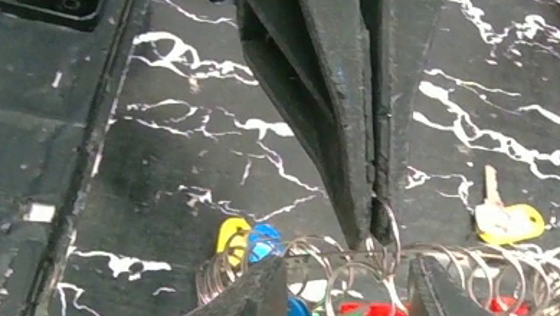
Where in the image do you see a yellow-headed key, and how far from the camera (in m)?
(506, 220), 0.354 m

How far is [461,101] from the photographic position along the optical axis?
15.98 inches

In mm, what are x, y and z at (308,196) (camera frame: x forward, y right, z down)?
(339, 16, 21)

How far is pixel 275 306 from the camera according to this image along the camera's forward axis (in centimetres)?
13.1

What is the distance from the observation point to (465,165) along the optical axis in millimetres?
376

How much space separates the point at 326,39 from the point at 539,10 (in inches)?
15.48

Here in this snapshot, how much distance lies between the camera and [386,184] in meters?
0.17

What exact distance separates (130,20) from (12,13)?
60 mm

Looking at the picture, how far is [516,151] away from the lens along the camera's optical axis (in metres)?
0.39

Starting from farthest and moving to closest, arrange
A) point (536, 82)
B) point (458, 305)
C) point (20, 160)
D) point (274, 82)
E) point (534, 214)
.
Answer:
point (536, 82)
point (534, 214)
point (20, 160)
point (274, 82)
point (458, 305)

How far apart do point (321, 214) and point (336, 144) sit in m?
0.17

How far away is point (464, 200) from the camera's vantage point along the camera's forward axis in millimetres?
360

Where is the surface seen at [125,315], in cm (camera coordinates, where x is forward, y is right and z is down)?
(28.4, -6.7, 7.0)

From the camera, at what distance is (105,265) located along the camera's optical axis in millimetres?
295

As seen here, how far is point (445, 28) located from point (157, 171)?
0.774ft

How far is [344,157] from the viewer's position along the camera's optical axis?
164 mm

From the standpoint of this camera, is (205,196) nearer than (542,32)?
Yes

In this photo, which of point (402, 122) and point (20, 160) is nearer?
point (402, 122)
